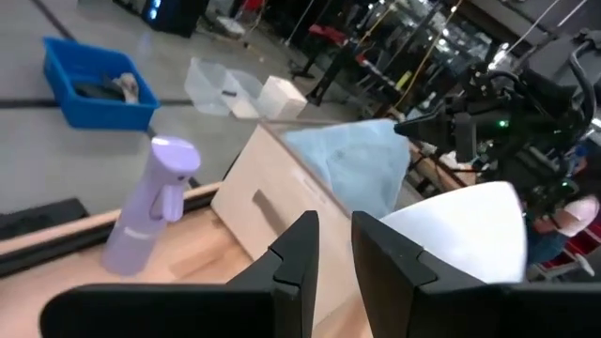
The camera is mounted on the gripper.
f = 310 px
Query: Which way is the white lamp @ <466, 225> from the gripper, left or right?
[A] left [B] right
Result: [B]
Query: What is the depth gap between the gripper fingertips and the white lamp @ <466, 225>, along the approach direction only?
[A] 69 mm [B] 39 mm
Result: [A]
Query: What's the vertical misalignment between the gripper heading and the white lamp @ <466, 225>, seen in the wrist cam?
[A] up 40 mm [B] down 40 mm
Result: [B]
